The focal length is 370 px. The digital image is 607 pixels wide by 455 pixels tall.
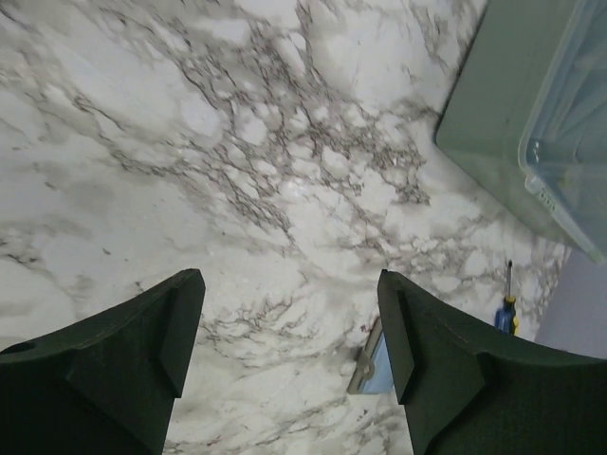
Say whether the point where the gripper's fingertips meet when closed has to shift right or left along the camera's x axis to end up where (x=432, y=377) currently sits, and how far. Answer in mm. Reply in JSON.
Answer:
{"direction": "right", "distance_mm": 37}

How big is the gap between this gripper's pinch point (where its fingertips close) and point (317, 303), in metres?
0.244

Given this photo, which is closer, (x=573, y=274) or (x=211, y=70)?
(x=211, y=70)

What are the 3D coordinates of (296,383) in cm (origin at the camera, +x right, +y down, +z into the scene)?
(-1.1, 16.3, 40.0)

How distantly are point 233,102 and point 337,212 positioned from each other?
0.147 metres

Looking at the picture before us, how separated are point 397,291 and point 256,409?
12.23 inches

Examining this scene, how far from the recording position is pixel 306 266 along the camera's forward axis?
14.37 inches

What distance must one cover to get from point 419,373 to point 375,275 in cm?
33.4

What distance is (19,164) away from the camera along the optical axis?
8.35 inches

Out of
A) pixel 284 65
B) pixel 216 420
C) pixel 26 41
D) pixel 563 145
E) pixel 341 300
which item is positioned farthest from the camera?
pixel 341 300

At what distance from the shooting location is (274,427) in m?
0.397

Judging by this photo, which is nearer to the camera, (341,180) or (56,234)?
(56,234)

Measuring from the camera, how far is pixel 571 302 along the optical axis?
793mm

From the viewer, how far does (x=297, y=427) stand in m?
0.420

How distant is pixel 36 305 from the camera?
0.779 ft

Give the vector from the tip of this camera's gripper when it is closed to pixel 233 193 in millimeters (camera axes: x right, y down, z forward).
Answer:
(-52, -49, 149)

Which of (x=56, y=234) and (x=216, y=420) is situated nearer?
(x=56, y=234)

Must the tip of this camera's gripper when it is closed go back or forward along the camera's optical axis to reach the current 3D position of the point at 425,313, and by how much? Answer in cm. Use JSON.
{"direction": "back", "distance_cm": 5.3}

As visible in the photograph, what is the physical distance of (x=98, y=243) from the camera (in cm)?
24.8

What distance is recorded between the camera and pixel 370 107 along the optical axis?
1.175 ft

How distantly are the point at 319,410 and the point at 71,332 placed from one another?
1.327 ft

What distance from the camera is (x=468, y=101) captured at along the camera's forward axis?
39.5cm

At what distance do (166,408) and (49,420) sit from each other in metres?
0.054

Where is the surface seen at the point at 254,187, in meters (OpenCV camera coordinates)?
(-0.043, -0.037, 0.307)

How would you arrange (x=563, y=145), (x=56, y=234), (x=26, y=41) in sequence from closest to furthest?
(x=26, y=41) < (x=56, y=234) < (x=563, y=145)

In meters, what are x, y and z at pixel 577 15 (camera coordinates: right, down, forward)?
(0.242, -0.193, 0.329)

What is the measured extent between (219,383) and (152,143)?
219 millimetres
